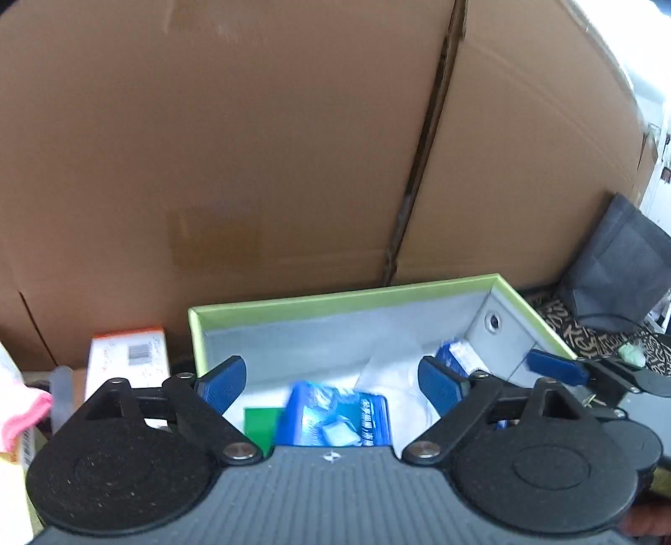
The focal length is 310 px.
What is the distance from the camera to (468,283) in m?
0.270

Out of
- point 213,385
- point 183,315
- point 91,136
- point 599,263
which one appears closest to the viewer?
point 213,385

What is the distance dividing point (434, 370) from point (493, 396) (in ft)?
0.124

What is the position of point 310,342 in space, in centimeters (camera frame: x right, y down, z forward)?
(-1.8, 4.3, 22.7)

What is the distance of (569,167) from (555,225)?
0.326 ft

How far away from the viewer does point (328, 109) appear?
0.619ft

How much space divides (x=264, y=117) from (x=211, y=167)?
1.86 inches

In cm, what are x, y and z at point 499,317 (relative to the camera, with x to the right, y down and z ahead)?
(16.6, 3.4, 28.3)

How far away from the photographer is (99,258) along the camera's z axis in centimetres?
17.7

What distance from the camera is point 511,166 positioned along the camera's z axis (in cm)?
27.9

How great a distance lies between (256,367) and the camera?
221mm

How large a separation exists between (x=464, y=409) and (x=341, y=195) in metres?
0.193

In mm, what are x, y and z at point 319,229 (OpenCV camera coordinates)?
(-13, -44, 246)

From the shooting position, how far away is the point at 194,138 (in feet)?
0.540

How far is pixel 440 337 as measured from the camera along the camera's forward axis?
29.7cm

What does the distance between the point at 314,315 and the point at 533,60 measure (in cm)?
32.7

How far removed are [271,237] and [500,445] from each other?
20.9 centimetres

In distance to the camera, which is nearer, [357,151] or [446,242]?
[357,151]

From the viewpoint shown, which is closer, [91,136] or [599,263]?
[91,136]

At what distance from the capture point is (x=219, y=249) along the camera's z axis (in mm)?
218

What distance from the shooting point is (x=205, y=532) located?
0.117ft

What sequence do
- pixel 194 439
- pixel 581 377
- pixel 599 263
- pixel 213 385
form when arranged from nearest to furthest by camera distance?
pixel 194 439
pixel 213 385
pixel 581 377
pixel 599 263

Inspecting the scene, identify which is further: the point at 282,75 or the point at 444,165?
the point at 444,165
